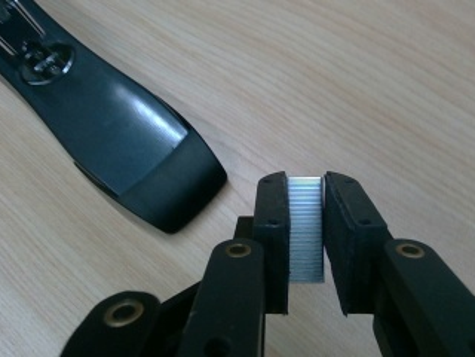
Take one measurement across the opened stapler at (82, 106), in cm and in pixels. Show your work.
Real span ≈ 4.4 cm
Edges: (56, 138), (114, 68)
Span in pixels = √((114 − 56)² + (138 − 68)²) = 91 px
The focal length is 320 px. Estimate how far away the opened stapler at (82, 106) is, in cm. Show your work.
Depth = focal length × real span ÷ span in pixels = 320 × 4.4 ÷ 91 = 15.5 cm
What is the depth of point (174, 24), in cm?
19.0
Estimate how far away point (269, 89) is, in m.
0.176
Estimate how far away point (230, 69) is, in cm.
18.0
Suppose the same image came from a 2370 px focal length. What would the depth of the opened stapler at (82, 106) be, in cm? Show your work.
Depth = focal length × real span ÷ span in pixels = 2370 × 4.4 ÷ 91 = 114.6 cm
